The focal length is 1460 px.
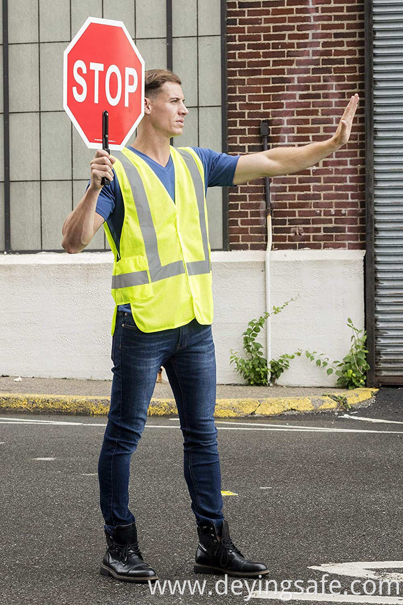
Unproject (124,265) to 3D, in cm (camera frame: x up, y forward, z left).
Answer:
(16, 625, 33)

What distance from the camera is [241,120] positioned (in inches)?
702

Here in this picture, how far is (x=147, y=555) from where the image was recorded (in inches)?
271

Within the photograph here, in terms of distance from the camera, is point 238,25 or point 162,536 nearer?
point 162,536

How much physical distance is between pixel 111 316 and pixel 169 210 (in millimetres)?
11898

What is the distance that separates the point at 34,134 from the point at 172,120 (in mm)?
12893

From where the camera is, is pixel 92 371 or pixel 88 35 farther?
pixel 92 371

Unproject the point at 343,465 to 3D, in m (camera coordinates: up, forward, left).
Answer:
(-1.16, 10.39, -1.01)

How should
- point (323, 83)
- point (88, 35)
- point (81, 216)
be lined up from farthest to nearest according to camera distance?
1. point (323, 83)
2. point (88, 35)
3. point (81, 216)

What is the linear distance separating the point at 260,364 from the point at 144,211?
1134cm

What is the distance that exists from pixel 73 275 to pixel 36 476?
8724 mm

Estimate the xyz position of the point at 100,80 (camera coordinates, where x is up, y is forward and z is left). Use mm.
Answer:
(977, 6448, 445)

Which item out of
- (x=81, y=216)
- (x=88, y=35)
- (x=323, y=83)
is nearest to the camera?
(x=81, y=216)

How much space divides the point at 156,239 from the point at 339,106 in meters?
11.6

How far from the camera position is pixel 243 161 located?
22.0ft

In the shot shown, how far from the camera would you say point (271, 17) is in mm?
17612

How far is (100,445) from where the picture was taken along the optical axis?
38.6 feet

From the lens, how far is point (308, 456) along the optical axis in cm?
1102

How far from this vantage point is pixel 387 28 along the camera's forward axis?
17.1 meters

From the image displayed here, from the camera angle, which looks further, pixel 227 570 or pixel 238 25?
pixel 238 25

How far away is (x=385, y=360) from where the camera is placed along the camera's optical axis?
679 inches

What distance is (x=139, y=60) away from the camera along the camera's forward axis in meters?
6.79

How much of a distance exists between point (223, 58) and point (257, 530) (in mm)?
11184
